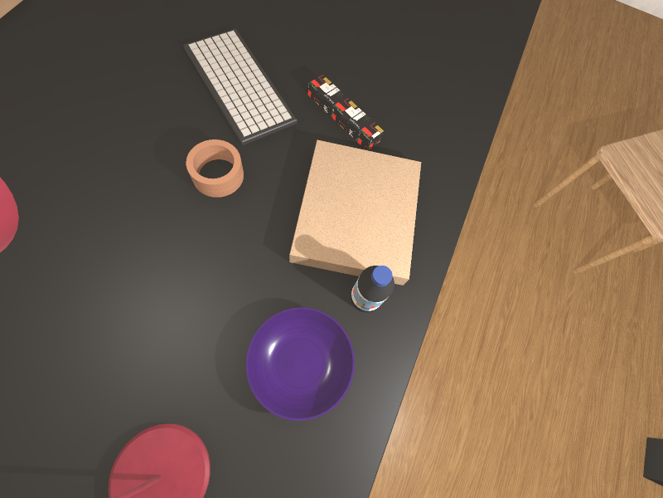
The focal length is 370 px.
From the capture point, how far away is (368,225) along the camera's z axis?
0.694 m

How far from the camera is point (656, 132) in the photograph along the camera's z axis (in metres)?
1.568

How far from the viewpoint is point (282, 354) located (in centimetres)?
63.0

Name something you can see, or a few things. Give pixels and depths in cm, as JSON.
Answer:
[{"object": "bowl", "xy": [300, 363], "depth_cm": 62.8}, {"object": "keyboard", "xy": [239, 86], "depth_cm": 81.4}, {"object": "bottle", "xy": [372, 288], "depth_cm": 57.6}]

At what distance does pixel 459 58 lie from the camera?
0.940 metres

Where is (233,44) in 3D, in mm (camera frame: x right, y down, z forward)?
(-227, -473, 857)

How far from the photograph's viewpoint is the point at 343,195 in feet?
2.337

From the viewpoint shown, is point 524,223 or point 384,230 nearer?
point 384,230

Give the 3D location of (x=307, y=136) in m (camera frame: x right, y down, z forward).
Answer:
(-0.053, -0.244, 0.805)

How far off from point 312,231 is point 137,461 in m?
0.444

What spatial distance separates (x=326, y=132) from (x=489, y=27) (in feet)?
1.894

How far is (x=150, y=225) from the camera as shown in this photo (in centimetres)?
69.5

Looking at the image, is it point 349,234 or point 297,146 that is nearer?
point 349,234

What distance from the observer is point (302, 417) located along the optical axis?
1.856 ft

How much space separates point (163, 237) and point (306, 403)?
39.3cm

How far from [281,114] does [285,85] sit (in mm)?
97

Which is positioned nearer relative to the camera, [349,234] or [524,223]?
[349,234]

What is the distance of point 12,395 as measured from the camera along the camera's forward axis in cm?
57.2
